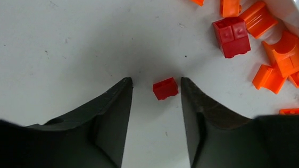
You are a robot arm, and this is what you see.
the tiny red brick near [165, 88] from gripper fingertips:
0.010 m
